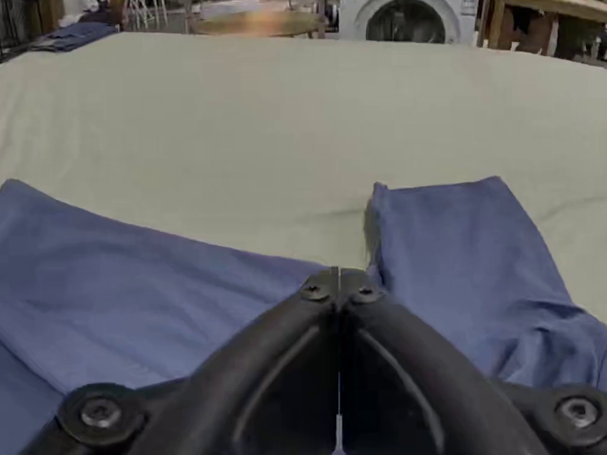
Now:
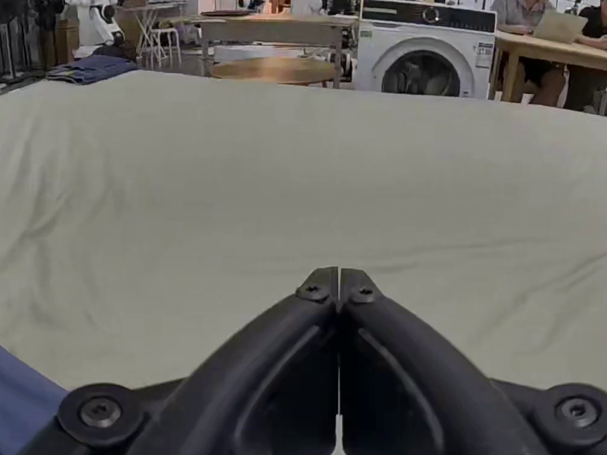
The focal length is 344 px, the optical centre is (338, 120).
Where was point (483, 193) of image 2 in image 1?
[459, 139]
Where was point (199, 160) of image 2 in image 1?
[176, 117]
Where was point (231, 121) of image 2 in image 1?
[210, 76]
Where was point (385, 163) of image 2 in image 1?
[361, 111]
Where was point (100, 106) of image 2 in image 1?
[83, 73]
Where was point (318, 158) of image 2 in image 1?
[293, 108]
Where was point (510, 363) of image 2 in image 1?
[476, 312]
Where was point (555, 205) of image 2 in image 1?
[533, 153]
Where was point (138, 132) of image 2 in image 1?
[119, 94]
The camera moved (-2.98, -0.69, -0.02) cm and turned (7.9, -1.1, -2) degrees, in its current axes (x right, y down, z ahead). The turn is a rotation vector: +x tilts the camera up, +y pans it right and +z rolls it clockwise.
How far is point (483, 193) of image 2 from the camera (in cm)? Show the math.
Match in image 1: (459, 139)
Lens distortion: too large to triangulate
Depth by eye ≈ 46.6 cm
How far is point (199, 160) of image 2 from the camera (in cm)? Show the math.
Match in image 1: (176, 117)
Lens distortion: too large to triangulate
Depth by eye ≈ 51.0 cm
